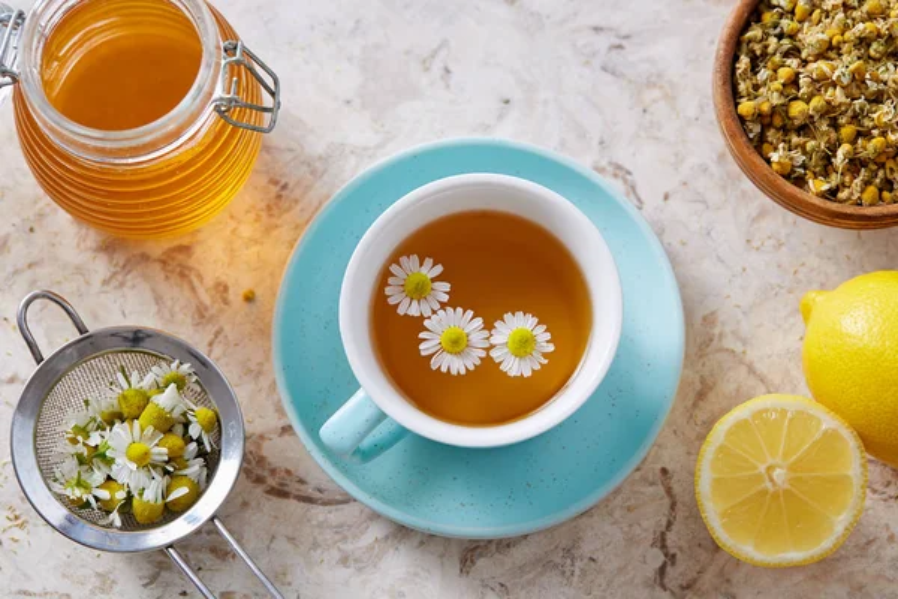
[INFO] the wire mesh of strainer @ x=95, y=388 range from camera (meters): 0.577
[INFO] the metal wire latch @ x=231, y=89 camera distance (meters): 0.519
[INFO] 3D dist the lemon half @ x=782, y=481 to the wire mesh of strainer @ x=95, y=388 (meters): 0.258
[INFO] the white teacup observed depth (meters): 0.519
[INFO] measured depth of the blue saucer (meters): 0.547
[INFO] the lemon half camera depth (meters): 0.556
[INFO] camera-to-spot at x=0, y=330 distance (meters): 0.592
